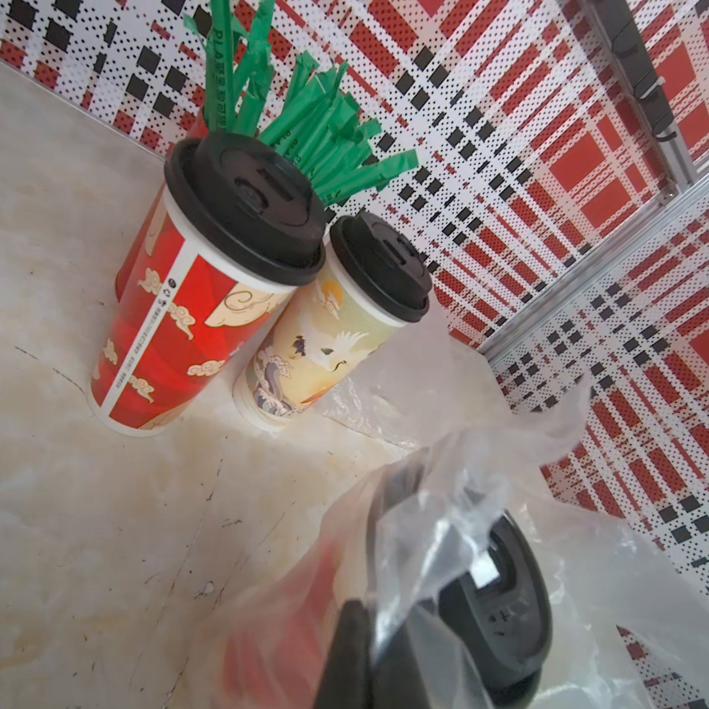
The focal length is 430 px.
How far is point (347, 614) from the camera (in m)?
0.087
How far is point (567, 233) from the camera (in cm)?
80.3
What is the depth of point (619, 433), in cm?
75.1
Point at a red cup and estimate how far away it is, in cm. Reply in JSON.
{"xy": [229, 238], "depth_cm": 19.3}
